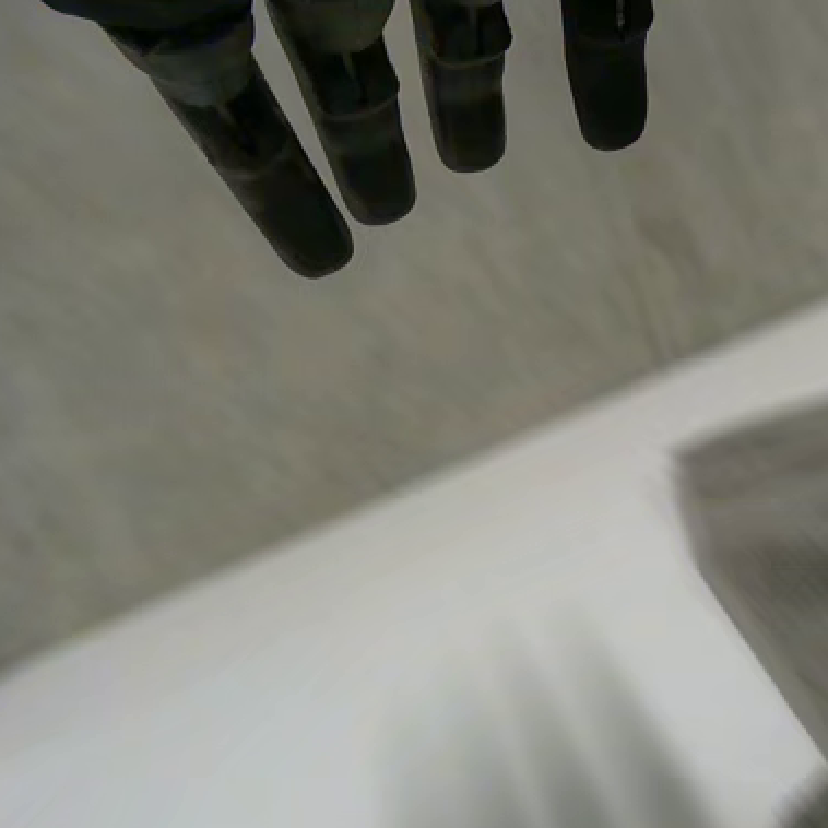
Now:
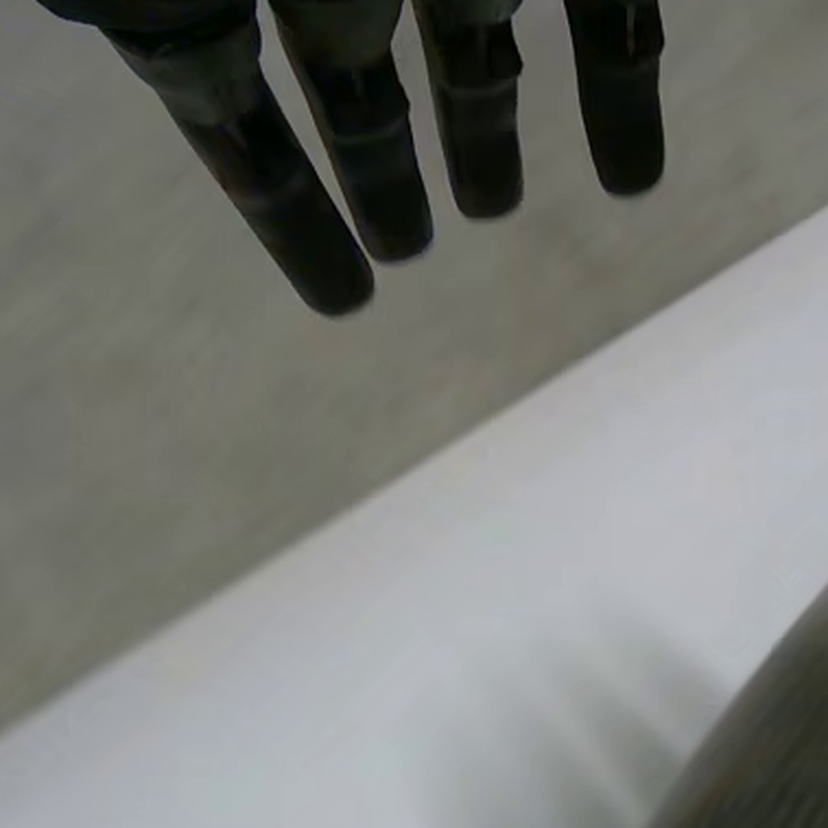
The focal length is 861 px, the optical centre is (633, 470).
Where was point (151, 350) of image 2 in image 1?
[220, 336]
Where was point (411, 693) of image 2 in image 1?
[432, 733]
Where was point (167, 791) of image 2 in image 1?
[172, 795]
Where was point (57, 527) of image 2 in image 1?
[102, 498]
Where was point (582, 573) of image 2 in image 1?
[621, 633]
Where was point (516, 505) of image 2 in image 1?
[561, 547]
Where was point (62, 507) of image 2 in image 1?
[109, 479]
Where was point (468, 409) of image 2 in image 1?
[522, 434]
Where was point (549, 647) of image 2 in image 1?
[579, 709]
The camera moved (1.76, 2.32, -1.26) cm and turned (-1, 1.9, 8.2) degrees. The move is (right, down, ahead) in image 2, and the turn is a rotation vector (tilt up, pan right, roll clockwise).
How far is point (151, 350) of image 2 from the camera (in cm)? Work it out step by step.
In image 1: (220, 336)
Lens distortion: small
With the camera's turn undone = (220, 336) rotated by (1, -1.9, -8.2) degrees = (167, 382)
Parallax in y = 382 − 350 = 32 px
Pixels from centre = 382 − 470 = -88 px
Depth = (focal length × move down − pixels from centre × move ahead) / parallax = (861 × 2.32 − (-88) × (-1.26)) / 32 = (1997.52 − 110.88) / 32 = 1886.64 / 32 = 59.0 cm
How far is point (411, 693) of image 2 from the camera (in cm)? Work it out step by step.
In image 1: (432, 733)
Lens distortion: small
With the camera's turn undone = (432, 733) rotated by (1, -1.9, -8.2) degrees = (442, 747)
Parallax in y = 747 − 693 = 54 px
Pixels from centre = 747 − 470 = 277 px
Depth = (focal length × move down − pixels from centre × move ahead) / parallax = (861 × 2.32 − 277 × (-1.26)) / 54 = (1997.52 − (-349.02)) / 54 = 2346.54 / 54 = 43.5 cm
